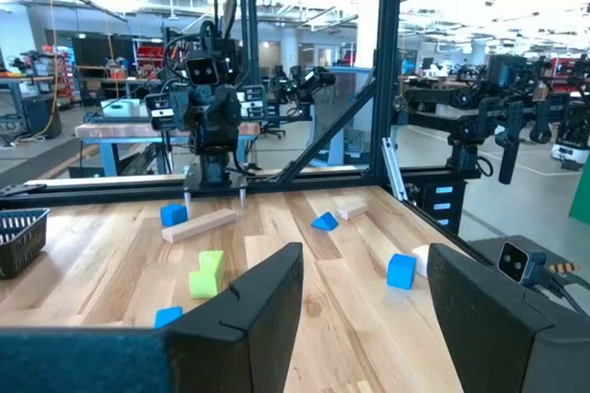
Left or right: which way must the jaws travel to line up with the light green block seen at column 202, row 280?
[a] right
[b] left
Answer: [b]
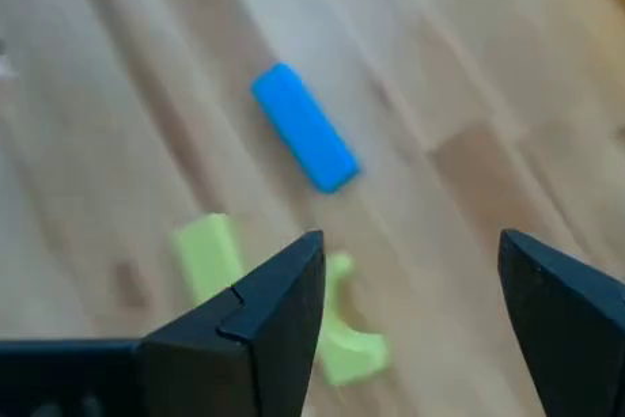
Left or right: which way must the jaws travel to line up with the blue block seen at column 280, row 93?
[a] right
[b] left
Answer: [b]
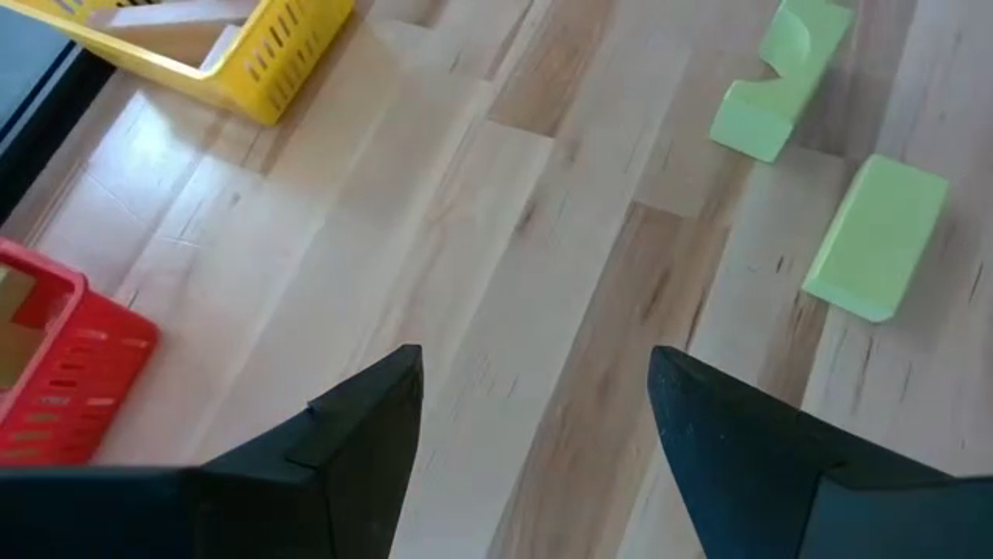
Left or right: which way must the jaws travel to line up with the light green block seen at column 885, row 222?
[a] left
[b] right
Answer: [b]
